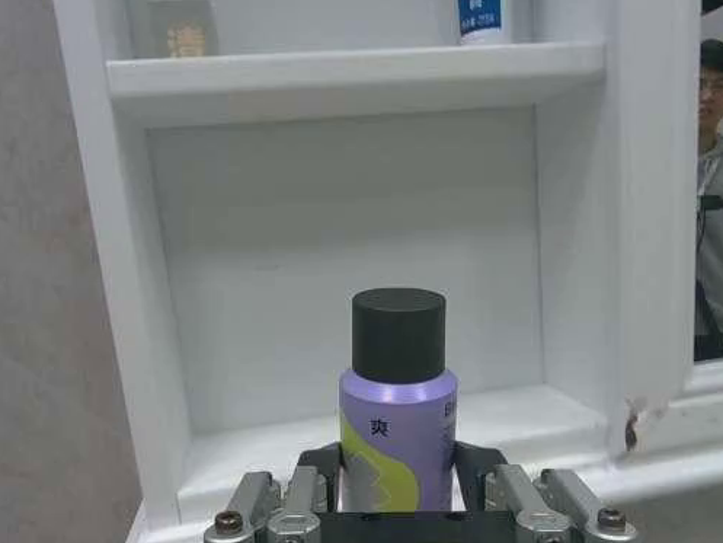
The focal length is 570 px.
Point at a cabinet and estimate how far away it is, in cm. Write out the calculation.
Location: (355, 76)
Opposite edges: (105, 284), (693, 230)
Span in pixels = √((693 − 105)² + (284 − 230)²) = 590 px
Actual span ≈ 32.0 cm
Distance = focal length × actual span / span in pixels = 570 × 32.0 / 590 = 30.9 cm
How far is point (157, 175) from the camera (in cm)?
36.4
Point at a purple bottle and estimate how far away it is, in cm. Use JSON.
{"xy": [397, 412], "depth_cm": 19.6}
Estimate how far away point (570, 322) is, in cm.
39.0
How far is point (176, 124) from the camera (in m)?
0.345
